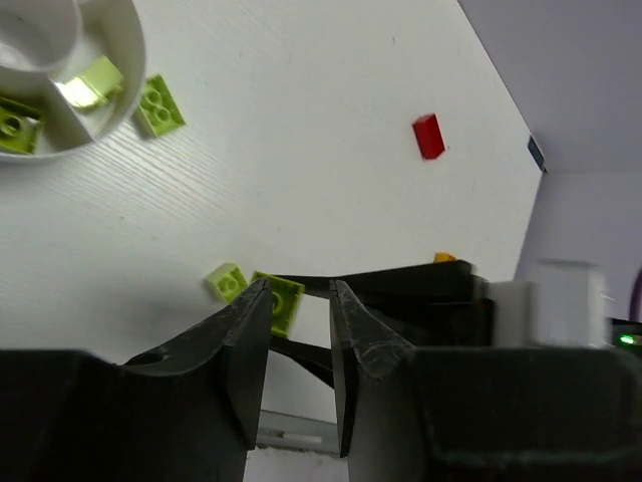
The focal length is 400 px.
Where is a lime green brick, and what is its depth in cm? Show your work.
Location: (226, 281)
Opposite edges: (213, 293), (240, 271)
Apparent span = sqrt((240 - 213)^2 + (293 - 271)^2) = 35 px
Actual span ≈ 3.6 cm
Distance from the camera = focal length * actual span / apparent span = 400 * 3.6 / 35 = 41.1 cm
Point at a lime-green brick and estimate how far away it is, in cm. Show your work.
Location: (158, 115)
Opposite edges: (136, 117), (173, 98)
Apparent span = sqrt((173 - 136)^2 + (117 - 98)^2) = 42 px
Actual span ≈ 3.6 cm
Distance from the camera = focal length * actual span / apparent span = 400 * 3.6 / 42 = 34.3 cm
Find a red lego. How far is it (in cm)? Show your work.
Location: (426, 126)
Opposite edges: (423, 117), (435, 158)
Apparent span = sqrt((435 - 423)^2 + (158 - 117)^2) = 43 px
Actual span ≈ 6.7 cm
Distance from the camera = focal length * actual span / apparent span = 400 * 6.7 / 43 = 62.3 cm
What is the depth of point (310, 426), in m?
0.529
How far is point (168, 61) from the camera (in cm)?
36.4
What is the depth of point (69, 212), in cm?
32.5
